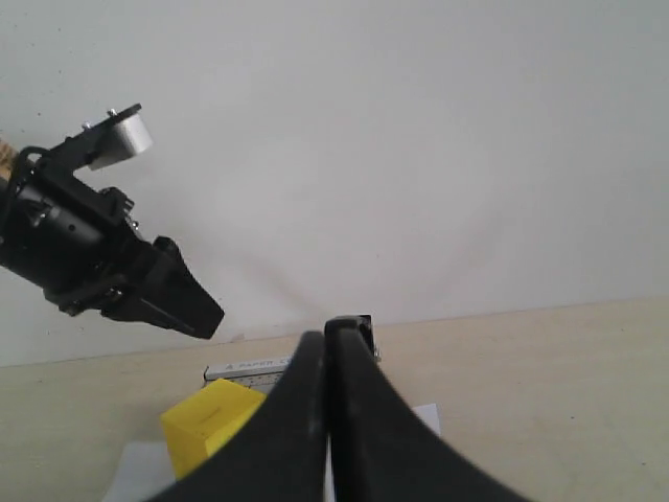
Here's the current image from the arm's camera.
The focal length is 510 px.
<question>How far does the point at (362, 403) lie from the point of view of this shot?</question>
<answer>0.084 meters</answer>
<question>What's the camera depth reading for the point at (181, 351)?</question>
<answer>0.712 meters</answer>
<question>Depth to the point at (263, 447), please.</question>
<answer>0.071 meters</answer>
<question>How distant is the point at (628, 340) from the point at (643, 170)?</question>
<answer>0.195 meters</answer>
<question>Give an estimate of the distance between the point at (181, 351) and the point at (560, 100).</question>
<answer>0.575 meters</answer>
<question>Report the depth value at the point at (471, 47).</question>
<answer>0.574 meters</answer>
